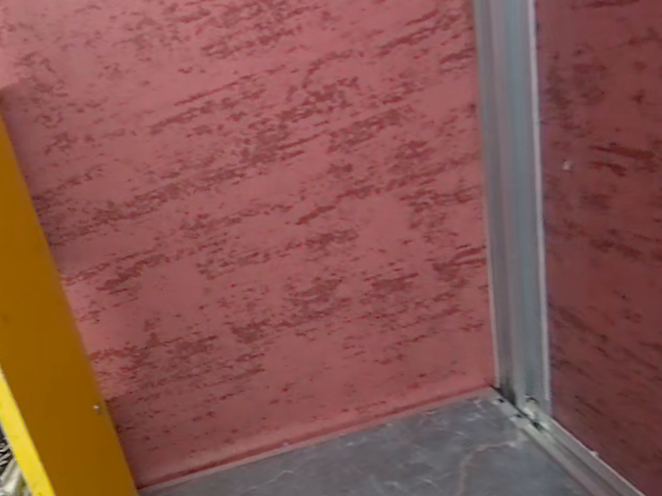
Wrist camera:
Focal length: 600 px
Say whether pixel (517,408) is located less than 0.34 meters from the camera that shot this.
Answer: no
Pixel (364,3) is how far from the camera in metres?
Answer: 0.552 meters
Estimate the camera's range to pixel (504,159). Report lengths in metres.
Answer: 0.601 meters
